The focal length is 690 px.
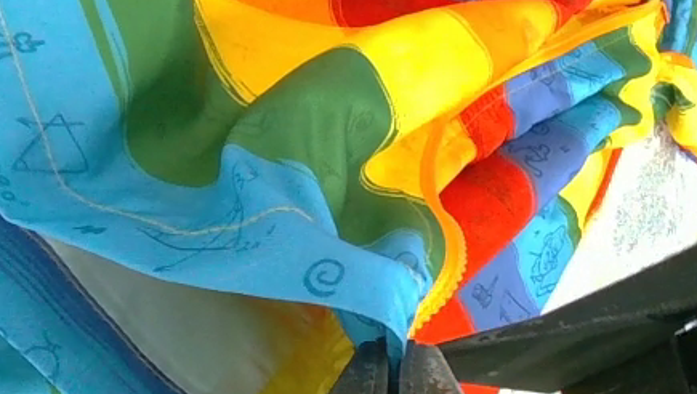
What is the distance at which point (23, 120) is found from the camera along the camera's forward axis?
17.7 cm

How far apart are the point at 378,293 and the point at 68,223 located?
81mm

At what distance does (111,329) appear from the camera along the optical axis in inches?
6.95

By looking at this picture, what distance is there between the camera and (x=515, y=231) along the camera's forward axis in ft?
1.065

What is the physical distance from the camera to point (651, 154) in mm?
573

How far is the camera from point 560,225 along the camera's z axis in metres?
0.435

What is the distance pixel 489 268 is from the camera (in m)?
0.383

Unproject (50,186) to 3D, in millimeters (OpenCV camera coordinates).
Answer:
(-73, -2, 178)

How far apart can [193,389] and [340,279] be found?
65 millimetres

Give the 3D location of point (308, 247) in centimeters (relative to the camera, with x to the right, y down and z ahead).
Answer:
(-0.8, 1.0, 14.1)

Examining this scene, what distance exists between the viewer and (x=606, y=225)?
0.517 meters

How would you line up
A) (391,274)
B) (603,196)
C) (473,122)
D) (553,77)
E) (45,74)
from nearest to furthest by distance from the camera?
1. (391,274)
2. (45,74)
3. (473,122)
4. (553,77)
5. (603,196)

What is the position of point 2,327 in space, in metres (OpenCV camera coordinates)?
(-0.079, 0.030, 0.164)

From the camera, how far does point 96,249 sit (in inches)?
6.18

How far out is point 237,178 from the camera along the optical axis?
16.6cm

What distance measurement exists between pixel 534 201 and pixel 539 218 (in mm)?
88

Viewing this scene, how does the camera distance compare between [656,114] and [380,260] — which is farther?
[656,114]

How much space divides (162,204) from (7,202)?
0.035m

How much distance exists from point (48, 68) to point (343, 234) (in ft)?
0.281

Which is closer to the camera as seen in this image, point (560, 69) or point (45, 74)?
point (45, 74)

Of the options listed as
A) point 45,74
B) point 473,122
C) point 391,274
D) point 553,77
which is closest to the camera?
point 391,274

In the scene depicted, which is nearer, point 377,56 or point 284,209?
point 284,209

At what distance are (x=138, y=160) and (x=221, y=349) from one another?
0.056m
